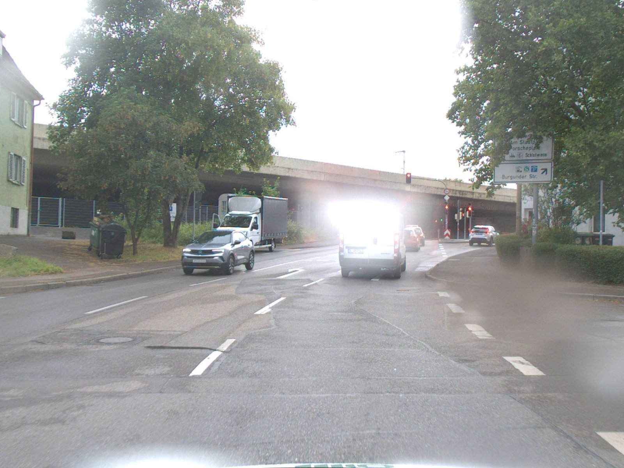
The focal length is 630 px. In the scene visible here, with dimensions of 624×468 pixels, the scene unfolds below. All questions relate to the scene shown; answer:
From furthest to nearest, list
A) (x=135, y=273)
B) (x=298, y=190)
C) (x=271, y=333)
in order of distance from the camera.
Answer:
(x=298, y=190) > (x=135, y=273) > (x=271, y=333)

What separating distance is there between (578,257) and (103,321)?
534 inches

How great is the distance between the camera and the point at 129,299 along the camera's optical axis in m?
14.6

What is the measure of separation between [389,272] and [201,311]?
10.2 meters

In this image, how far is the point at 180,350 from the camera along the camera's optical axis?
8234 millimetres

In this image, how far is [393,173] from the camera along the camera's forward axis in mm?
70264

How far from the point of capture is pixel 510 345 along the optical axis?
8892 millimetres

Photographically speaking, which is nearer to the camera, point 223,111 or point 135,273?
point 135,273

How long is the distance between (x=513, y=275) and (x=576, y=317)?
983 cm

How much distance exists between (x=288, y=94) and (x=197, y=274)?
15.5 metres

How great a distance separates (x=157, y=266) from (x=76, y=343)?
53.9 ft

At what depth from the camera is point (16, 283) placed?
658 inches

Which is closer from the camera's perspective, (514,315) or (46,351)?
(46,351)

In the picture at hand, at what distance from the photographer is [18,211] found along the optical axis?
3265 centimetres

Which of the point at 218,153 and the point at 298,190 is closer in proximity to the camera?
the point at 218,153

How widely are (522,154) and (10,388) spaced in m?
18.9

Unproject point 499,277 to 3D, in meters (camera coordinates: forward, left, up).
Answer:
(20.50, -6.10, -1.34)

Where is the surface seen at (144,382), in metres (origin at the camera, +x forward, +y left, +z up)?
(6.60, 1.76, -1.48)

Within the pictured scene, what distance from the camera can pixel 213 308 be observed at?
12.8 metres

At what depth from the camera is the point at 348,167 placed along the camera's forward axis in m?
66.1

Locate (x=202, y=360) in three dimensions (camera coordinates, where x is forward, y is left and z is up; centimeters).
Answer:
(752, 131, -144)

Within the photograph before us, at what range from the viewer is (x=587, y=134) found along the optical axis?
1838cm

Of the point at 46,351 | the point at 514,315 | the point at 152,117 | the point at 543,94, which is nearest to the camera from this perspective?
the point at 46,351
